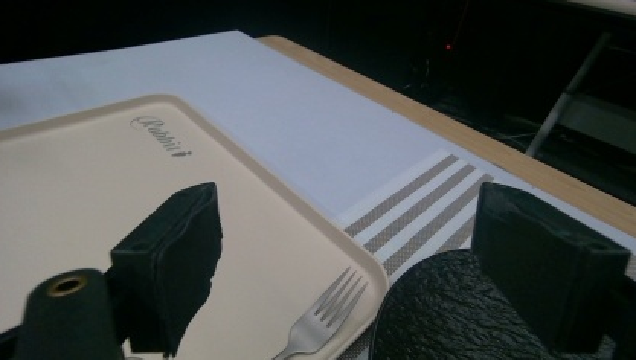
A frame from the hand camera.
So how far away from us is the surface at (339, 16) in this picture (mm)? That's 1494 millimetres.
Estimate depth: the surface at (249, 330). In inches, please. Roughly 8.5 inches.
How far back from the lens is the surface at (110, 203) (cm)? Maybe 28.8 centimetres.
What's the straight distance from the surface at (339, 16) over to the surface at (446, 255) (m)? It comes to 1.474 metres.
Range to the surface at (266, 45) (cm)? I'd estimate 68.2 centimetres.
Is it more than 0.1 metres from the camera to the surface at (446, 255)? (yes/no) yes
